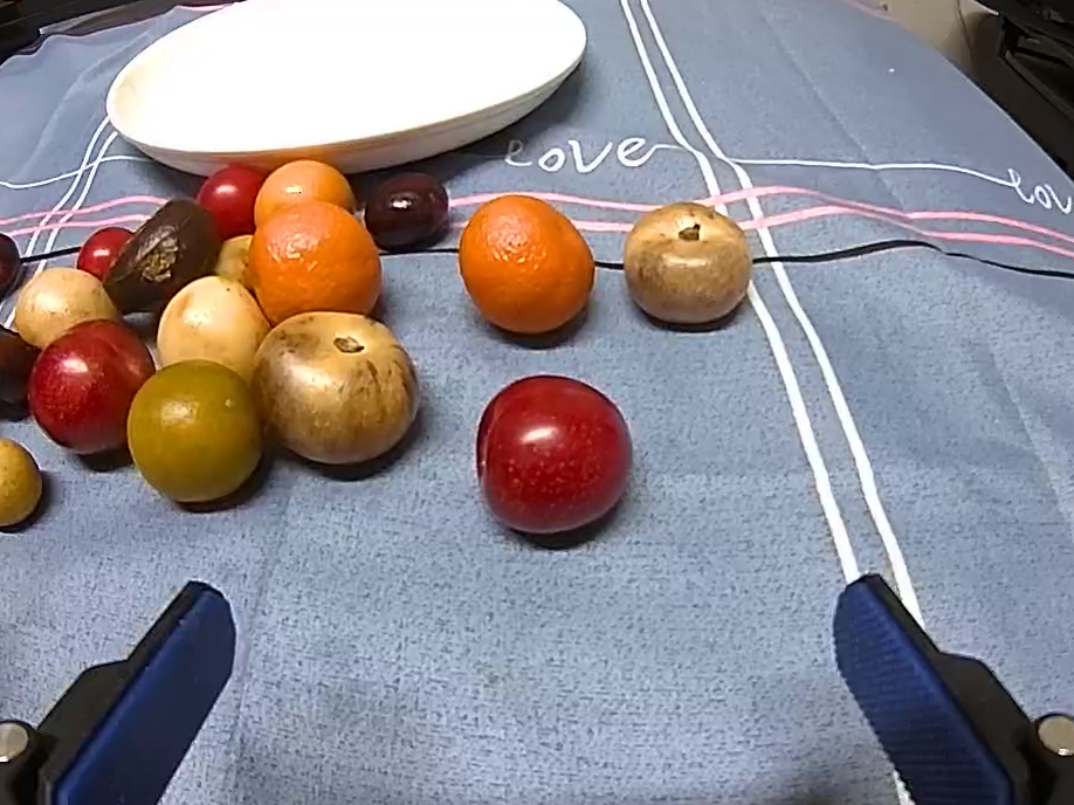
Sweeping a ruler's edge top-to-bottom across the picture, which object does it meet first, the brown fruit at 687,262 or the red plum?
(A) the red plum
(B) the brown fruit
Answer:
B
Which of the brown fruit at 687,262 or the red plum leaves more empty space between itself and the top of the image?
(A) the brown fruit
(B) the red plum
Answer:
B
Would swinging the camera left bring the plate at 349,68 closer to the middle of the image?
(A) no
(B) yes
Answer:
B
